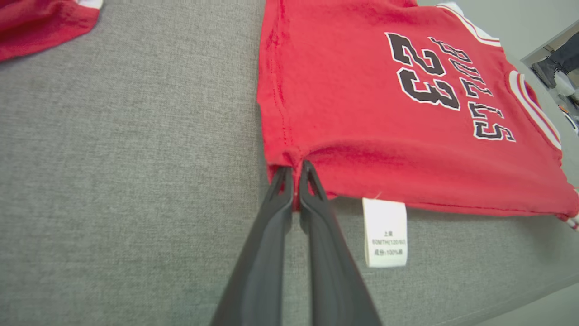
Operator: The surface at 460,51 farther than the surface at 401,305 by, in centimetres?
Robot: My estimate is 15.1 cm.
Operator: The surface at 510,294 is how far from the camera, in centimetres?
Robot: Estimated at 18.4 cm.
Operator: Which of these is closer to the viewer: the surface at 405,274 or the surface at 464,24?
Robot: That would be the surface at 405,274.
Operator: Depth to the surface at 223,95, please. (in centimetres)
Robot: That's 14.4 cm.
